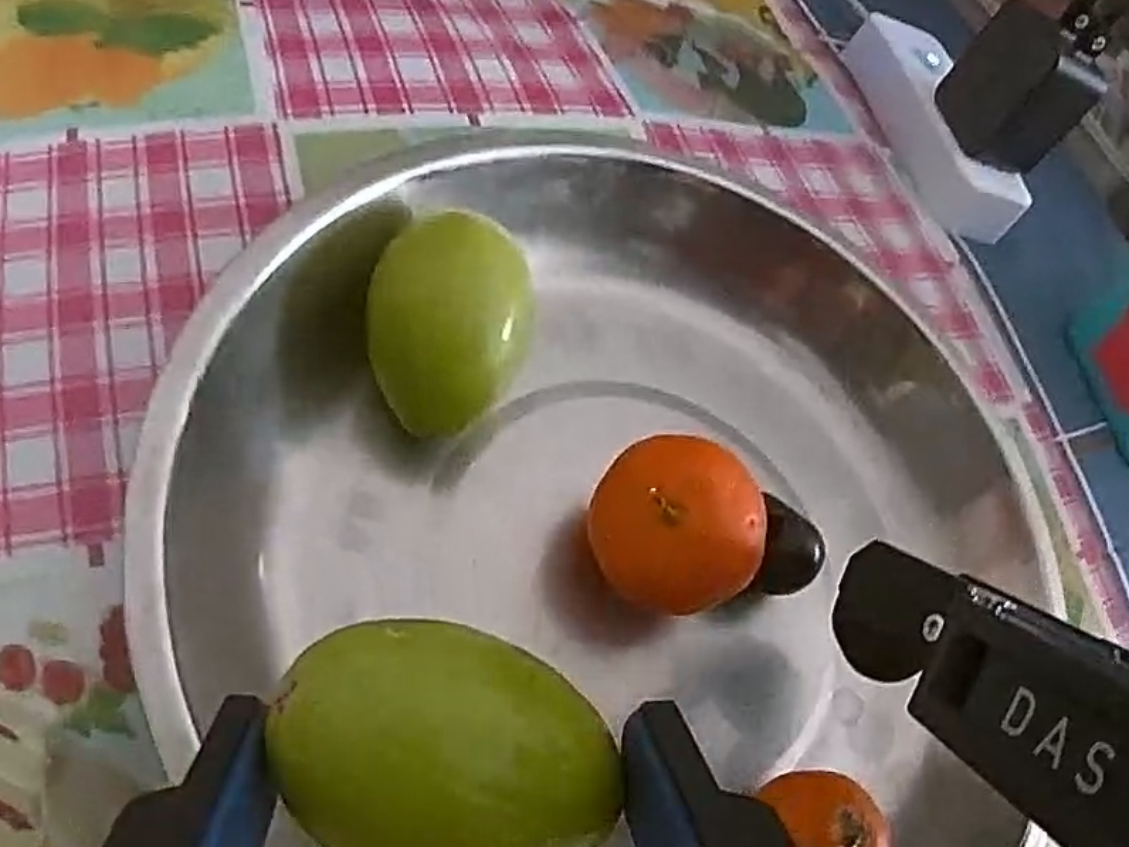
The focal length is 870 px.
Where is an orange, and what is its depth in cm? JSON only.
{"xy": [680, 504], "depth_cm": 17.5}
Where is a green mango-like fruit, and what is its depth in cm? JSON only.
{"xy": [443, 761], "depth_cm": 9.9}
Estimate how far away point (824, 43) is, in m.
0.350
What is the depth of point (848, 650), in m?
0.178
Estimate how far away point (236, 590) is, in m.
0.169
